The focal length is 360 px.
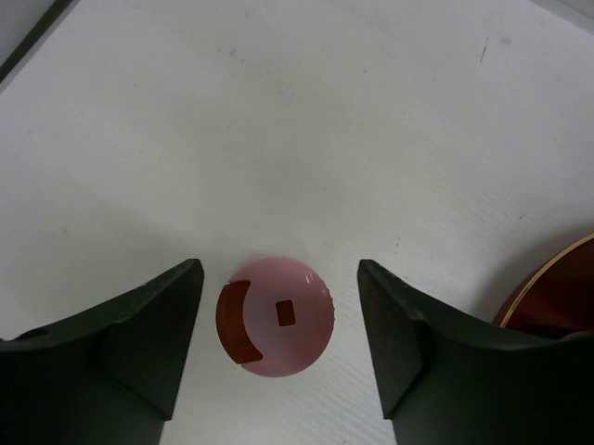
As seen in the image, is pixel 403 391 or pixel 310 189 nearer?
pixel 403 391

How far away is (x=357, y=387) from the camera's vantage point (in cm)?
23.7

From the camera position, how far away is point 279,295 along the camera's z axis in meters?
0.141

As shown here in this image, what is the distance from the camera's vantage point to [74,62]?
270 mm

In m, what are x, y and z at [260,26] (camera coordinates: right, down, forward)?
(-0.023, -0.158, 0.281)

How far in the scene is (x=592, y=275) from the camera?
0.250 metres

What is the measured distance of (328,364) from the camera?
239 mm

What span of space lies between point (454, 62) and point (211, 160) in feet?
0.671

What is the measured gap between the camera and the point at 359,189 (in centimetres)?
26.1

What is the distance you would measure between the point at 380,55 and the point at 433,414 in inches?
10.76

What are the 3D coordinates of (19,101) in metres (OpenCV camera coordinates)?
(-0.200, -0.093, 0.263)

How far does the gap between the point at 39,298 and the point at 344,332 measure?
0.206m

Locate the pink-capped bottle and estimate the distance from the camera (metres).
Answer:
[276, 316], 0.139 metres

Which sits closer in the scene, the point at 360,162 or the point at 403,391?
the point at 403,391

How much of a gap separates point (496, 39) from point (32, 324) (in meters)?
0.402

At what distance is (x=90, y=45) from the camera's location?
0.273 meters

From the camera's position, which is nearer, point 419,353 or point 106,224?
point 419,353

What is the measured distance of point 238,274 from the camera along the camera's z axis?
0.143 meters
